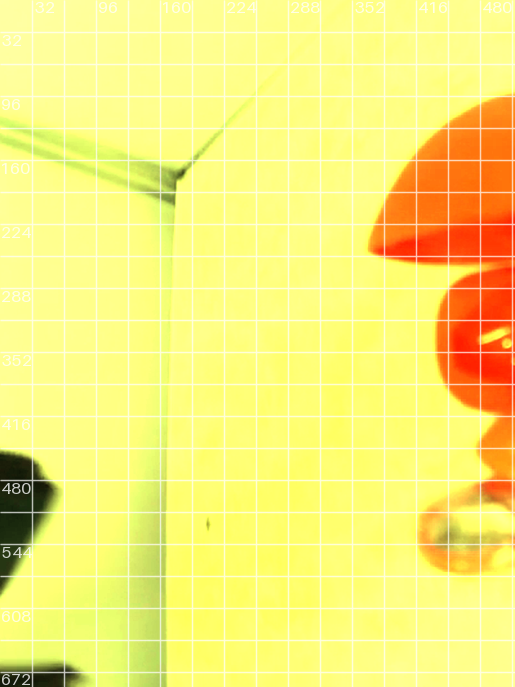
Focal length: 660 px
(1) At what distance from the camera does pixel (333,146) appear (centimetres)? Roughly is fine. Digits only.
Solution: 60
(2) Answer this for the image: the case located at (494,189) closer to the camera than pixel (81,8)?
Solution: yes
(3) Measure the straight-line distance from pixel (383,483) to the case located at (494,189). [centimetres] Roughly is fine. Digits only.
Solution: 40
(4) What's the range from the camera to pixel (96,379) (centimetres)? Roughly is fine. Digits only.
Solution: 78
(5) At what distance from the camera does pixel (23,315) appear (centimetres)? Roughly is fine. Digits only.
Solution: 76
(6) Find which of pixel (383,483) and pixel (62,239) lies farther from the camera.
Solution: pixel (62,239)
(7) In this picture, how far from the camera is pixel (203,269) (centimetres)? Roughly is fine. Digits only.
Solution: 77
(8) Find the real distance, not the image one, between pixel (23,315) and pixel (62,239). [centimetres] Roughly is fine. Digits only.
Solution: 13
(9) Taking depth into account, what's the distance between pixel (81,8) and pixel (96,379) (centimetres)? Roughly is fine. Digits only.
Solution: 43
